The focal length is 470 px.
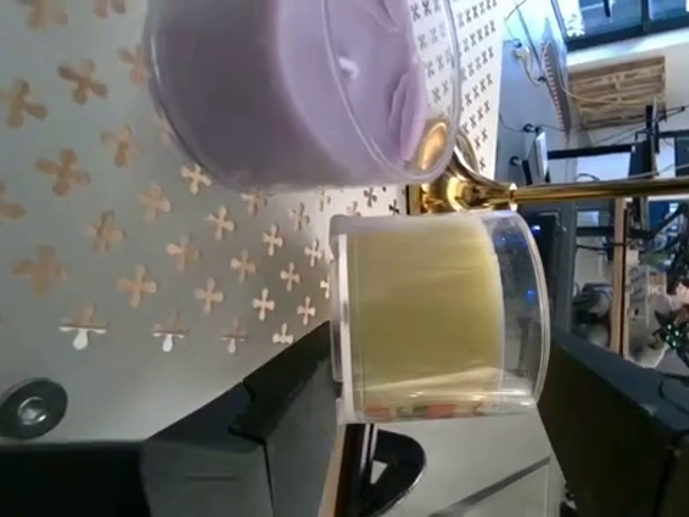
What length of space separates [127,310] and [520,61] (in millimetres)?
4025

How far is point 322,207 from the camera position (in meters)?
0.132

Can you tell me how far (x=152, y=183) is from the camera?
9.2cm

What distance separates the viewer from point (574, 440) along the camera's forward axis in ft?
0.259

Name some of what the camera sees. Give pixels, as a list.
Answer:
- small yellow glass-jar candle (442, 316)

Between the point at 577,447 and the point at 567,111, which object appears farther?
the point at 567,111

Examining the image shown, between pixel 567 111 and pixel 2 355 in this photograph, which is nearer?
pixel 2 355

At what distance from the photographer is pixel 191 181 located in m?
0.099

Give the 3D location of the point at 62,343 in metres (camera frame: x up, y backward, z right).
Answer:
(-0.014, -0.080, -0.045)

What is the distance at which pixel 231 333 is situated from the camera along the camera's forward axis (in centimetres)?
10.6

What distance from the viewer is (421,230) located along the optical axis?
0.330ft

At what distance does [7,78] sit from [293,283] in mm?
69

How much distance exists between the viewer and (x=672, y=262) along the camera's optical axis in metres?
2.672

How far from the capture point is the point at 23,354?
7.5 cm

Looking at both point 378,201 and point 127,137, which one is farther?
point 378,201

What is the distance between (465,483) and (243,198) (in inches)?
120.58

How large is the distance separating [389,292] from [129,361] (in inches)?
1.95

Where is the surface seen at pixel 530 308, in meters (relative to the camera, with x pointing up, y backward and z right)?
(-0.010, -0.092, 0.038)
